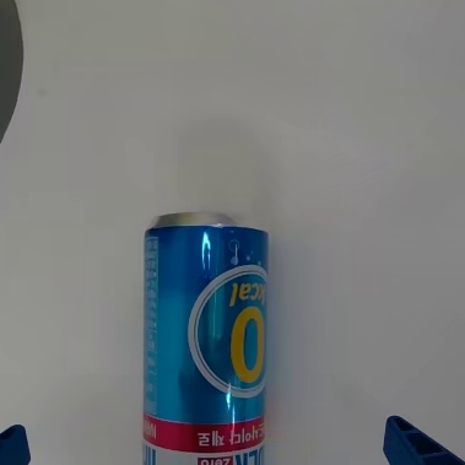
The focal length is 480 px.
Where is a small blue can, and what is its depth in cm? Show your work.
Location: (206, 380)
Opposite edges: (144, 384), (264, 385)
Size in pixels = √((264 - 144)² + (385 - 384)²) = 120 px
Physical size ≈ 4.9 cm
Distance from the camera = focal length × physical size / size in pixels = 480 × 4.9 / 120 = 19.6 cm
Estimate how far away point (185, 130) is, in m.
0.24
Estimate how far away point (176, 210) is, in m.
0.24
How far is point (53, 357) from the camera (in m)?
0.27
